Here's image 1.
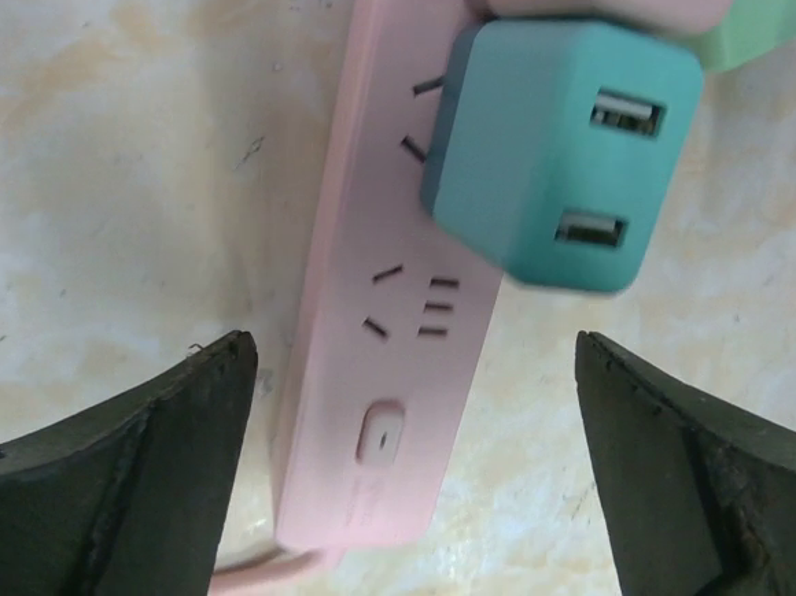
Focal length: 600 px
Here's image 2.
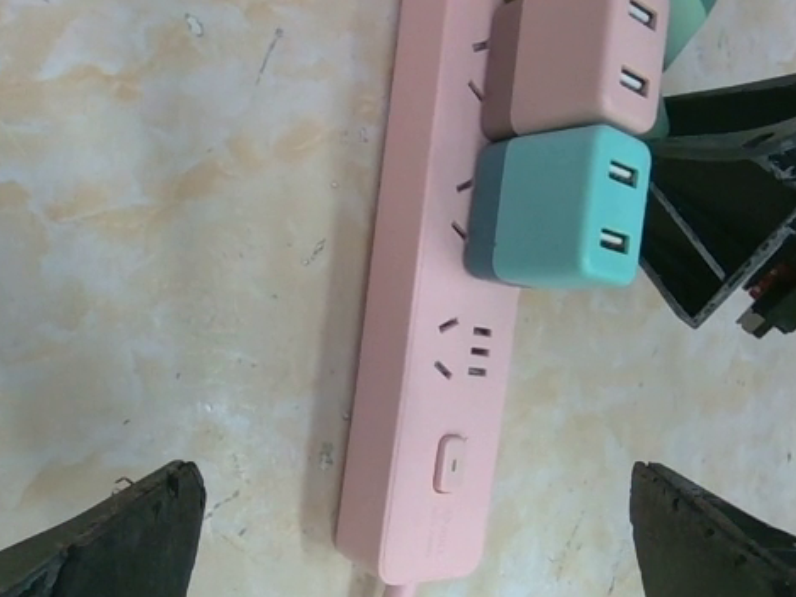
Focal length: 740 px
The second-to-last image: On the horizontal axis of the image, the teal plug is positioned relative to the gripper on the right.
